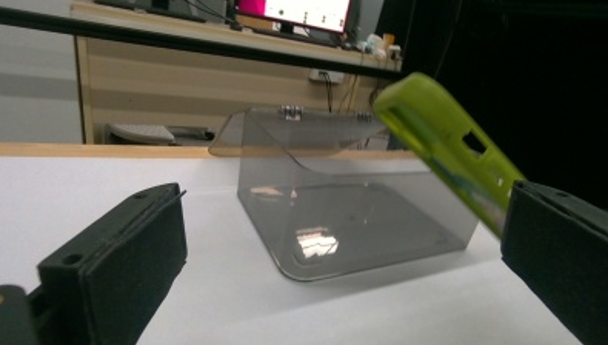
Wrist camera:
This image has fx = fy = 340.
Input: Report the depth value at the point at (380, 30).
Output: 213.2 cm
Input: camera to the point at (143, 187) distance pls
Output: 36.2 cm
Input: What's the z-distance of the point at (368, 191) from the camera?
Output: 25.6 cm
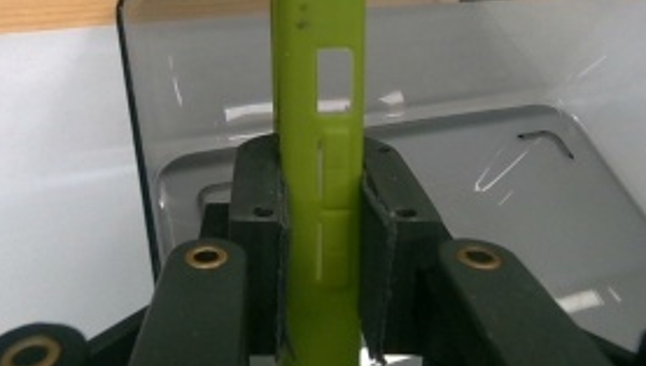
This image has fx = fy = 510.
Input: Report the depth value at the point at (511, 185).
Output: 25.2 cm
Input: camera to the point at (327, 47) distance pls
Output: 7.8 cm
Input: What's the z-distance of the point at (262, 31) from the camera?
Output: 27.2 cm
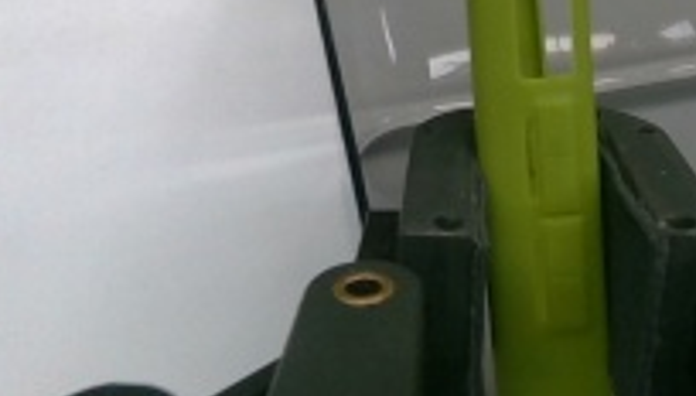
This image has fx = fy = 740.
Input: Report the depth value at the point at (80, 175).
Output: 22.7 cm
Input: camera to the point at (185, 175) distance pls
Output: 22.5 cm
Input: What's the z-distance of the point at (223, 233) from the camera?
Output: 21.5 cm
